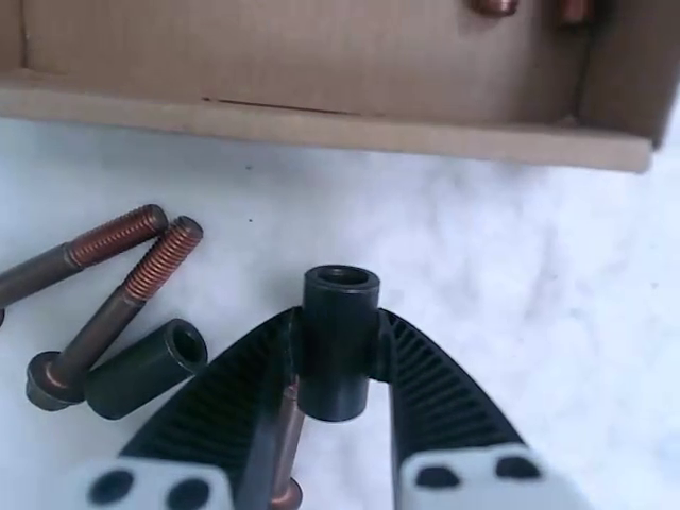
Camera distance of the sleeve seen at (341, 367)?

Around 12.0 cm

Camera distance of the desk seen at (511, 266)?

Around 13.7 cm

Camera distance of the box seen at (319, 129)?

Around 9.0 cm

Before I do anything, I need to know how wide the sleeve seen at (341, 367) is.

Around 1.9 cm

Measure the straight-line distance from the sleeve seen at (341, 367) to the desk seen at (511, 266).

Around 5.7 cm

